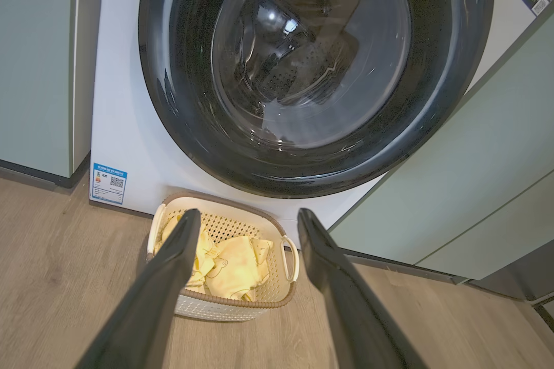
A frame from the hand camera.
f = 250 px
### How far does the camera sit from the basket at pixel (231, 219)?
I'd estimate 24.7 inches.

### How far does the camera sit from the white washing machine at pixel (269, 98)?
I'd estimate 17.7 inches.

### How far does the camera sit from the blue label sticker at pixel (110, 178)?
I'd estimate 21.7 inches.

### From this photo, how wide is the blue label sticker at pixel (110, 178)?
Close to 2.9 inches.

